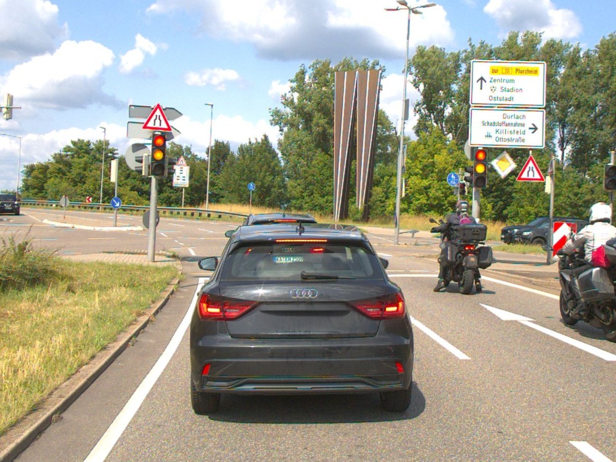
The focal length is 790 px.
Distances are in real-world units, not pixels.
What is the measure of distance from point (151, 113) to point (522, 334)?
46.5 ft

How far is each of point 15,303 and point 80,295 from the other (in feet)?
6.52

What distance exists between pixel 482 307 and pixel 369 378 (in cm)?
746

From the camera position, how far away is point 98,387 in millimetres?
6972

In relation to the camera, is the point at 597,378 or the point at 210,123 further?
the point at 210,123

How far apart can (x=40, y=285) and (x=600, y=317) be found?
27.7 ft

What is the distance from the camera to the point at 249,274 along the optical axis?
5909mm

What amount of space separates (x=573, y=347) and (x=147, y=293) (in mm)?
7023

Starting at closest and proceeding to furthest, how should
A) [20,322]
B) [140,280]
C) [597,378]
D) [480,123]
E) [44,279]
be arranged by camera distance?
[597,378] → [20,322] → [44,279] → [140,280] → [480,123]

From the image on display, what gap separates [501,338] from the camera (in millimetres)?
9757

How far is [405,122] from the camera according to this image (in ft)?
115

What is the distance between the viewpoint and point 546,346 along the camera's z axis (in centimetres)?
941

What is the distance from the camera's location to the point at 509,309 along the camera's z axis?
1257 cm

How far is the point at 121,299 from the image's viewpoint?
1192 cm

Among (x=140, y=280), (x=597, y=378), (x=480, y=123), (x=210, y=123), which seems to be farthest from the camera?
(x=210, y=123)

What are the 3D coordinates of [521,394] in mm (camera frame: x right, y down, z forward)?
(1841, 1342, 6848)

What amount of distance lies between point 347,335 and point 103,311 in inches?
233

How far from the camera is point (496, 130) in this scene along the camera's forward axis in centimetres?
2349

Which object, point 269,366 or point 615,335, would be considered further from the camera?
point 615,335

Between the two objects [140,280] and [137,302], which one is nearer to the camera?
[137,302]

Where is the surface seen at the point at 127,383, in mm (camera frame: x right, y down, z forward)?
(-1614, 1305, 7124)

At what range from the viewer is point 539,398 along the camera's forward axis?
6751mm

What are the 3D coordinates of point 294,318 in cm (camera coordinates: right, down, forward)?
(-10, 61, 578)
